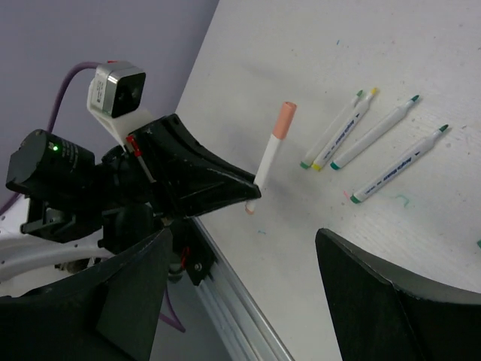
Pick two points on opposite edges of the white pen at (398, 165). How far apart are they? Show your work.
Actual size ≈ 11.0 cm
Edges: (353, 201), (447, 127)
Apparent size = √((447 - 353)² + (201 - 127)²) = 120 px
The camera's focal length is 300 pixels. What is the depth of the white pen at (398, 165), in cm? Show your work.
Depth = focal length × actual size / apparent size = 300 × 11.0 / 120 = 27.5 cm
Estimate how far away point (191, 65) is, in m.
0.687
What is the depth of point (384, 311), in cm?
7.7
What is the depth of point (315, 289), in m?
0.347
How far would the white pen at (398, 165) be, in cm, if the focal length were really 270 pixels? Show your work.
Depth = focal length × actual size / apparent size = 270 × 11.0 / 120 = 24.8 cm
